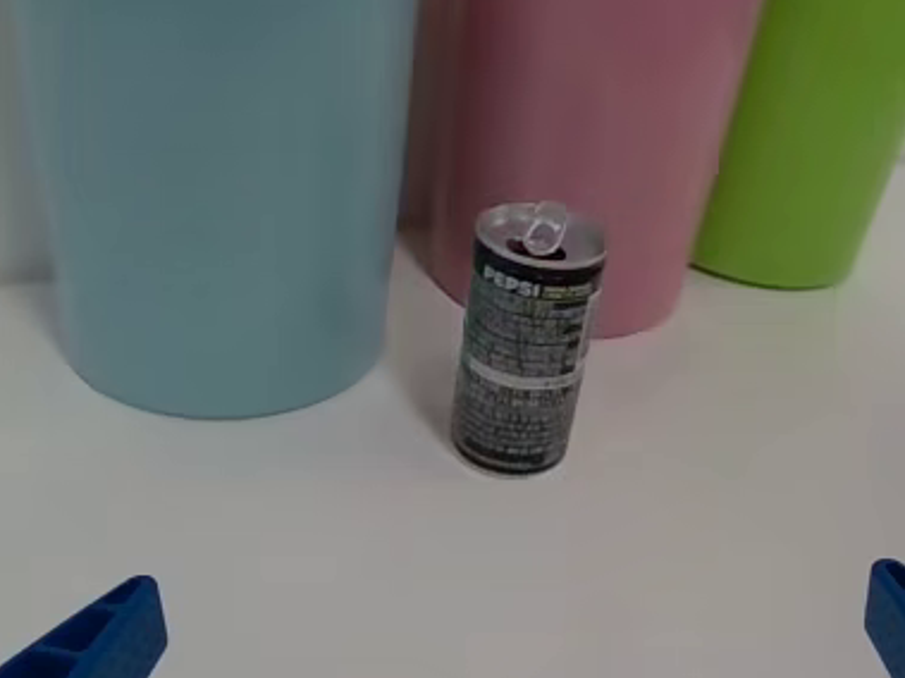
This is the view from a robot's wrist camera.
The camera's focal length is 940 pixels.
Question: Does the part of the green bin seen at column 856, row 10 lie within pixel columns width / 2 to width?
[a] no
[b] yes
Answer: b

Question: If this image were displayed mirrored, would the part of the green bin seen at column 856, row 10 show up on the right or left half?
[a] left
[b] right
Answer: a

